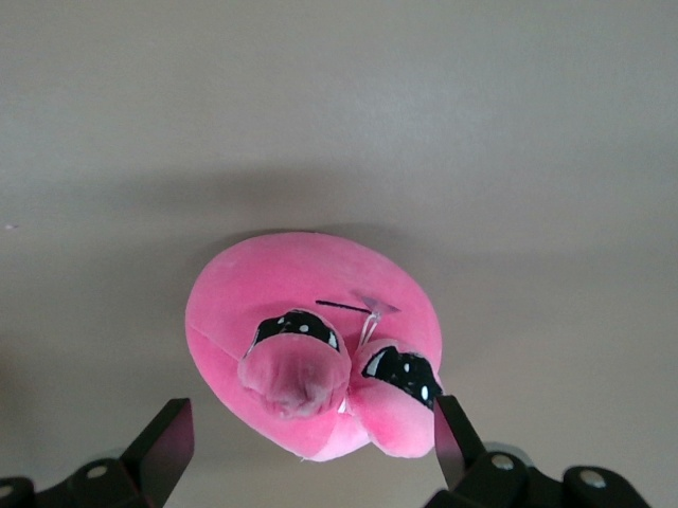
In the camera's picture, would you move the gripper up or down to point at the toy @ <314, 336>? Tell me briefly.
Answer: Up, as the camera sees it.
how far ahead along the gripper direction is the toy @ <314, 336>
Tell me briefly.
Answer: 3.6 centimeters ahead.
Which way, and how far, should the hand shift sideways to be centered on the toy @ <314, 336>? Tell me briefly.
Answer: Roughly 0.2 centimeters to the left.
